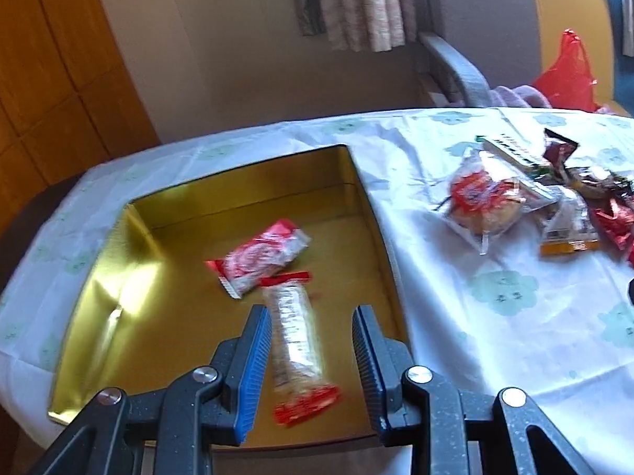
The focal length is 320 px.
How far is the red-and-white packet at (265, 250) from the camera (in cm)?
30.3
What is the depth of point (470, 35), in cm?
84.3
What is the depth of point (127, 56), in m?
1.34
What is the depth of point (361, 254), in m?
0.29
